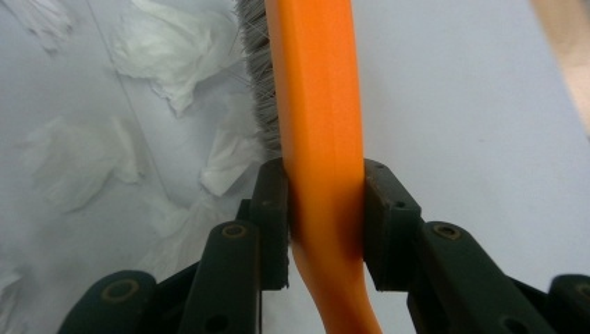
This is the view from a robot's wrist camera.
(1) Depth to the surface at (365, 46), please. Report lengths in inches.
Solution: Roughly 8 in from the viewpoint.
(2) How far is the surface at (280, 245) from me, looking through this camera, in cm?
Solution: 8 cm or so.
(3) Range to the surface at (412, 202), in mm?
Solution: Roughly 76 mm from the viewpoint.
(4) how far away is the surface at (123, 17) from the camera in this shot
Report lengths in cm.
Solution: Roughly 16 cm from the viewpoint.
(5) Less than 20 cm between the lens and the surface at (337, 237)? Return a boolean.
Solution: true
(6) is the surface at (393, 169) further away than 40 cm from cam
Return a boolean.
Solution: false
